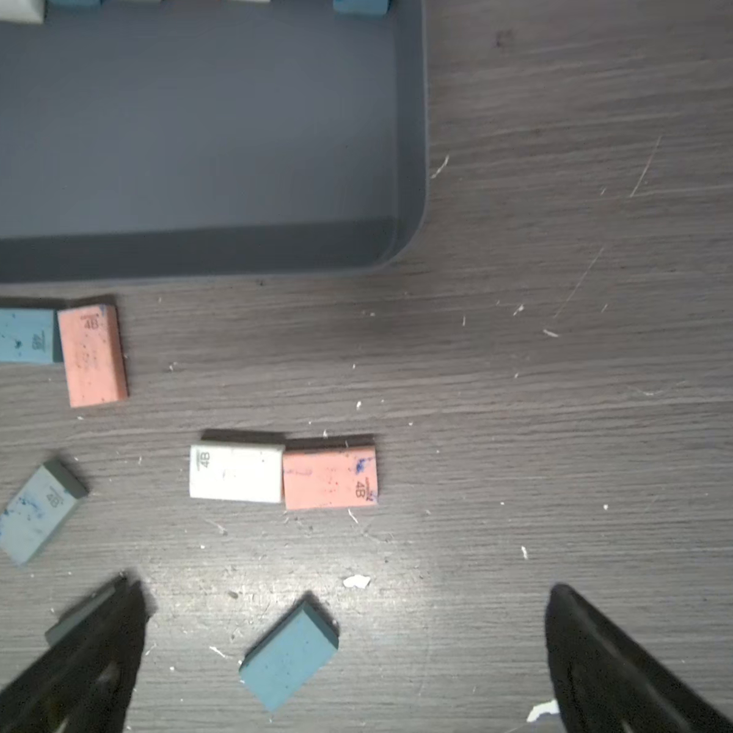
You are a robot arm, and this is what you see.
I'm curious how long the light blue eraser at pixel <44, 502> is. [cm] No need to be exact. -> 5cm
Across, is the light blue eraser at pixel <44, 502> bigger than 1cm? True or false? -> true
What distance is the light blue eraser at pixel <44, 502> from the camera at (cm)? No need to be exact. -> 21cm
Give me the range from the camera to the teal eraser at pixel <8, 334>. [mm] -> 203mm
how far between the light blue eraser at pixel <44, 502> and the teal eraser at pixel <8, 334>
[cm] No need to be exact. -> 8cm
